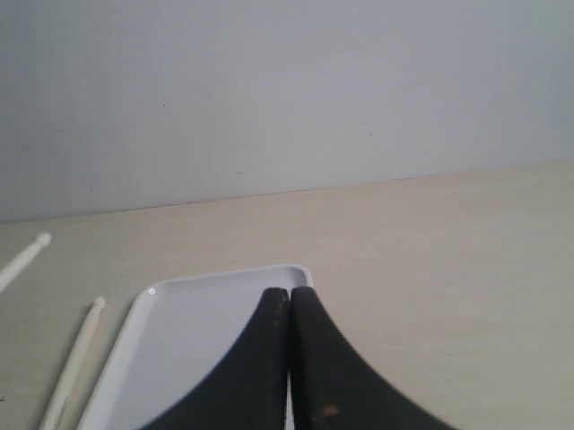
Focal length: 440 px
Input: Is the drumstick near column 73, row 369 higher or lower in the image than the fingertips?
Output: lower
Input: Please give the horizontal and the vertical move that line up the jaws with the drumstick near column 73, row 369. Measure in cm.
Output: left 19.3, down 21.7
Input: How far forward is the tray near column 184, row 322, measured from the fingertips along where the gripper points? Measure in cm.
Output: 27.5
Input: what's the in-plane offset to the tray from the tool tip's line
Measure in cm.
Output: left 10.1, down 20.1
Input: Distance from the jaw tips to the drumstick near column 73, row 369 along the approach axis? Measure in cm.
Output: 22.8
